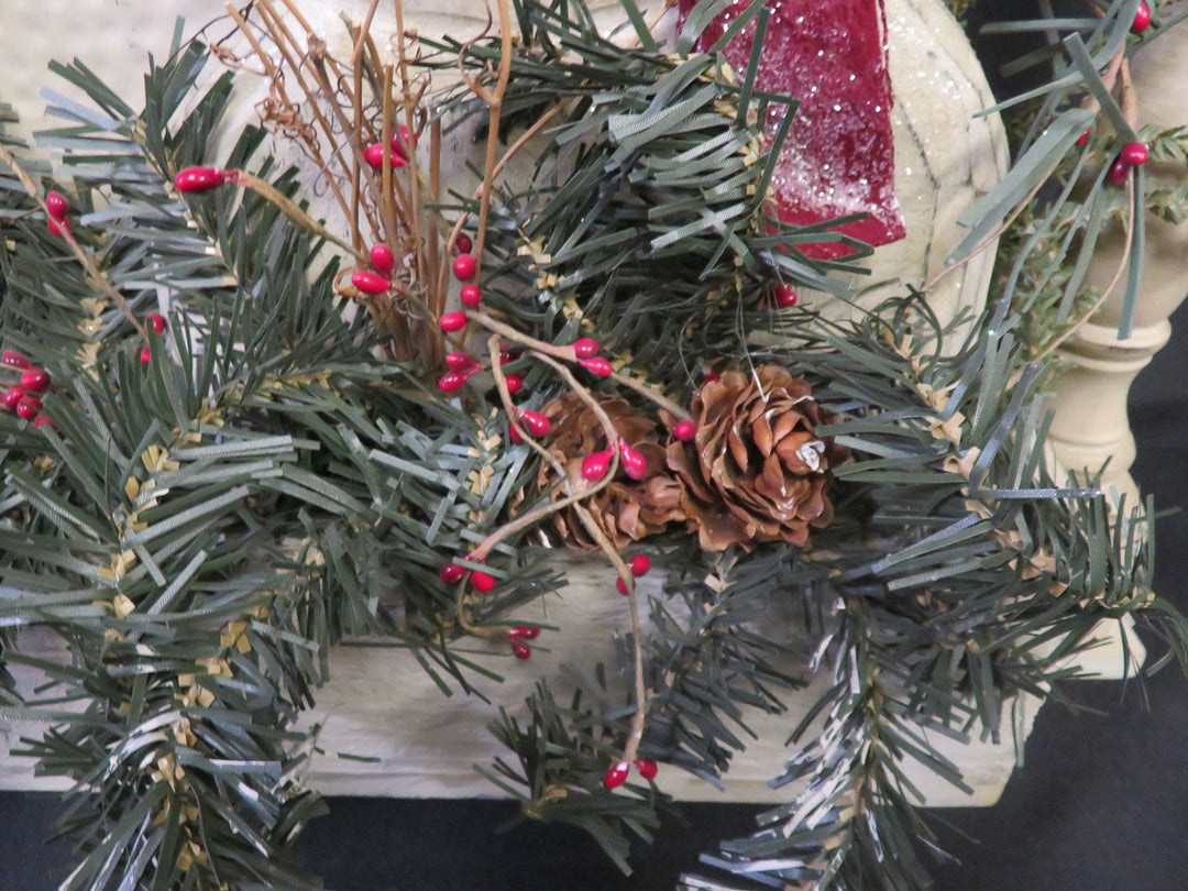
Compared to 0.02 meters, is the pine cone at pixel (756, 460) wider?
1) Yes
2) No

1

how far away is the pine cone at pixel (756, 460) from the camera in this shot
1) 0.404 meters
2) 0.595 meters

1

